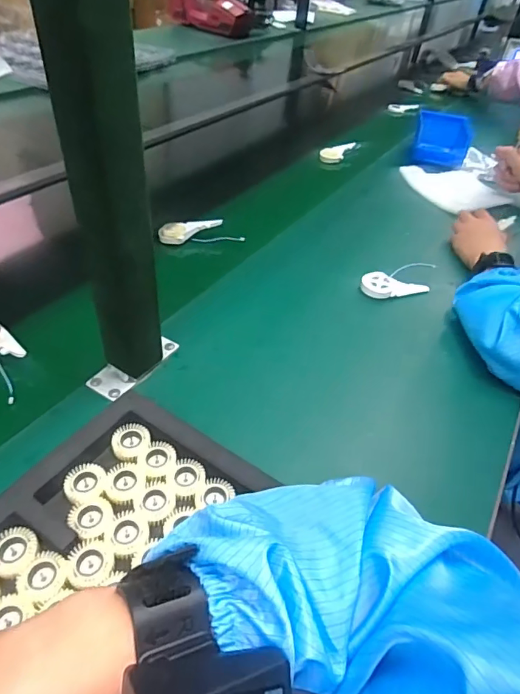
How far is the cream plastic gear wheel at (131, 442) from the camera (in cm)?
39.1
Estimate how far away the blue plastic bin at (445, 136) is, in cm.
92.6
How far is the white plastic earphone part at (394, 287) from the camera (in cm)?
60.5
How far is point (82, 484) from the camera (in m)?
0.355
